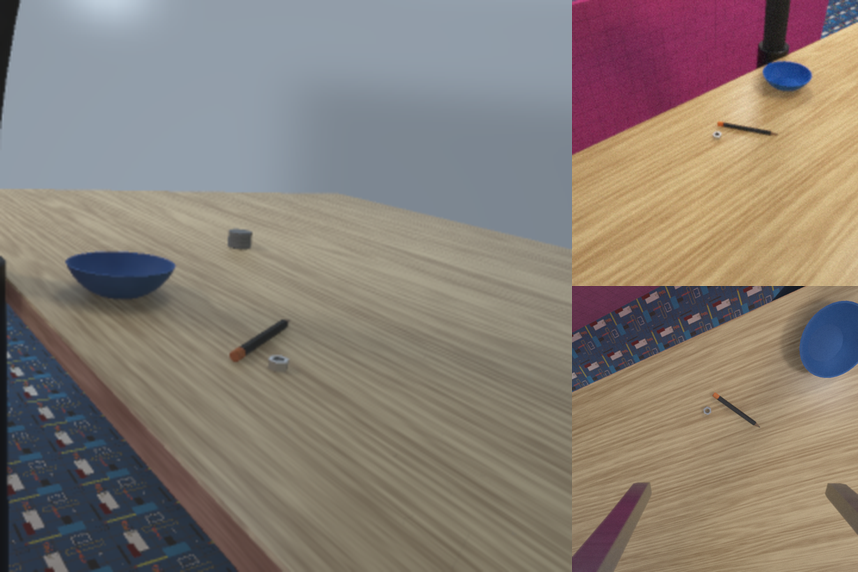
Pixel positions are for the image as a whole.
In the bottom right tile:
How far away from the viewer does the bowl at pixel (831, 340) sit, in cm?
32.4 cm or so.
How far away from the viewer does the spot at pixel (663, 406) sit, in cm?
38.8 cm or so.
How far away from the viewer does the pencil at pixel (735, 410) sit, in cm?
37.5 cm or so.
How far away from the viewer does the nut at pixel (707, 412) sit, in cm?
38.4 cm or so.
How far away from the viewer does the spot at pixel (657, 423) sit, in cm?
40.4 cm or so.
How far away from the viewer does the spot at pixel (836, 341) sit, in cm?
32.4 cm or so.
